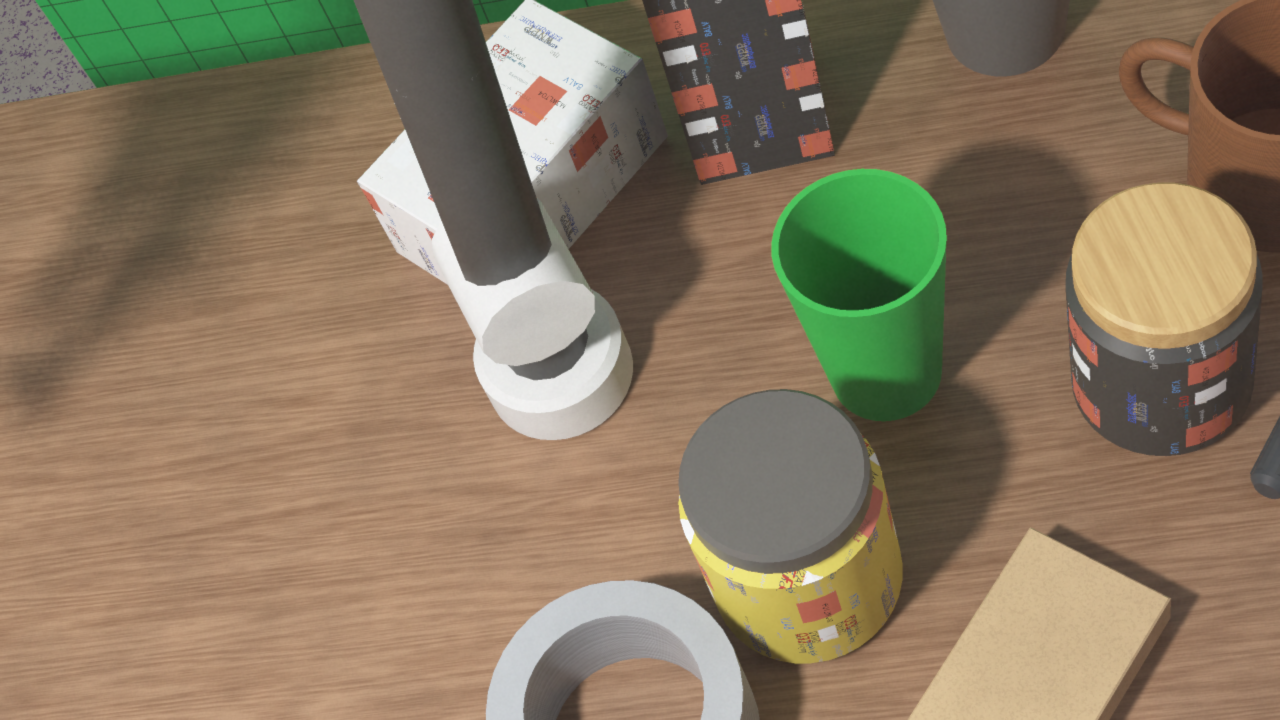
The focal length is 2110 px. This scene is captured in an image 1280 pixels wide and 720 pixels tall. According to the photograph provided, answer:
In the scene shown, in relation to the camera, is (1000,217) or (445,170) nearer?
(445,170)

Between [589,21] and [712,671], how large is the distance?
1.300ft

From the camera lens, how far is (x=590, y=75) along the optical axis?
100.9 cm

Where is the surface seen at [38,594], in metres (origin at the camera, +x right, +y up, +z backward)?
(-0.286, -0.112, -1.005)

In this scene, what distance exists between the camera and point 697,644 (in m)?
0.871

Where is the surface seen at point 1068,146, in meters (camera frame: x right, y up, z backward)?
(0.205, 0.102, -1.011)

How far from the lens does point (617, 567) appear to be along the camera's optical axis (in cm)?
95.0

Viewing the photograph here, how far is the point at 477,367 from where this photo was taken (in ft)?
3.212

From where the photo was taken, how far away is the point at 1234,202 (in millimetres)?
939

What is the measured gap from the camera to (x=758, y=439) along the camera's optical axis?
847 mm

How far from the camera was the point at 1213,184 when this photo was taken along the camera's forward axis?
37.09 inches

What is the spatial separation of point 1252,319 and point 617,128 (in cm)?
32.4

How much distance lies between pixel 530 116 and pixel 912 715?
33.8cm

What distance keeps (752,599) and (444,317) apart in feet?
0.858

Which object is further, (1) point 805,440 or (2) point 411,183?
(2) point 411,183

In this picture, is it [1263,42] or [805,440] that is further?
[1263,42]

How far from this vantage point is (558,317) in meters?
0.914
